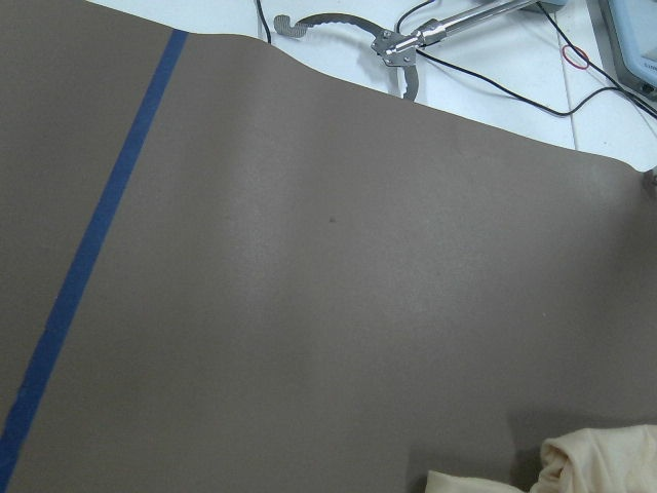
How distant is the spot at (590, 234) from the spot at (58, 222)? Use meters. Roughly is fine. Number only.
0.33
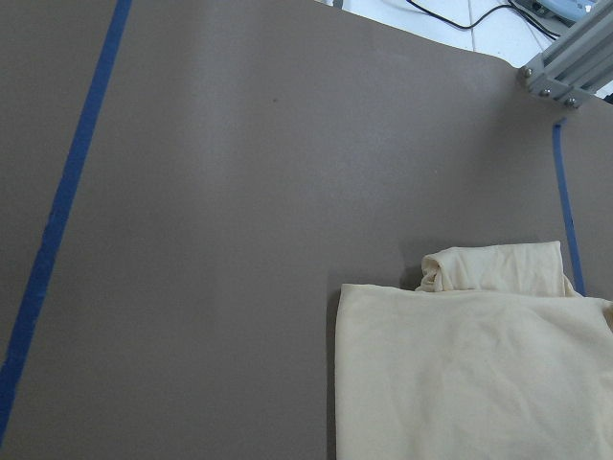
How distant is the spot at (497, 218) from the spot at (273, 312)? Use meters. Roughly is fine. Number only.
0.21
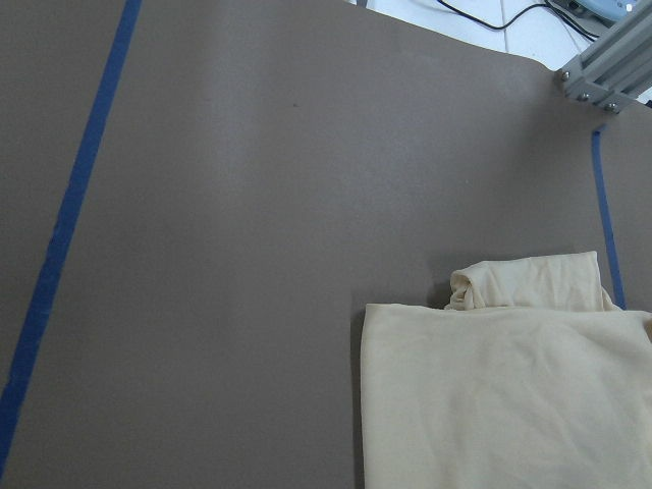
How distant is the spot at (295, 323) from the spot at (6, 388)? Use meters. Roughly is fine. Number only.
0.15
